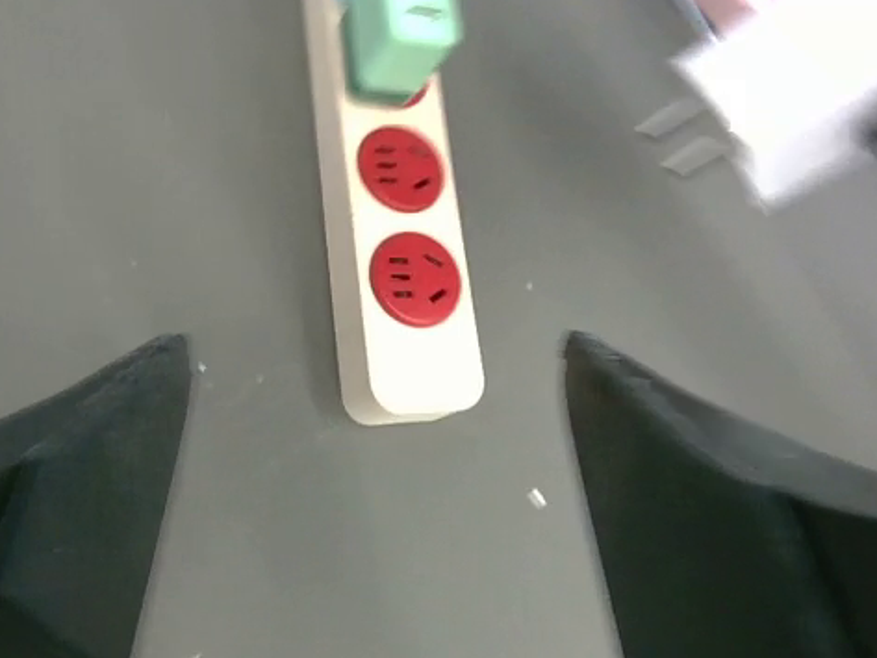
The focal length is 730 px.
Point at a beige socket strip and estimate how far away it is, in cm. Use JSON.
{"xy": [403, 373], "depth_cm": 25.2}
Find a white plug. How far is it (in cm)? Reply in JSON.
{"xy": [814, 67], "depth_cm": 16.2}
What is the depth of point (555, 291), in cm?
32.5
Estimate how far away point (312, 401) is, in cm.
26.6
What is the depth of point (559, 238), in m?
0.336
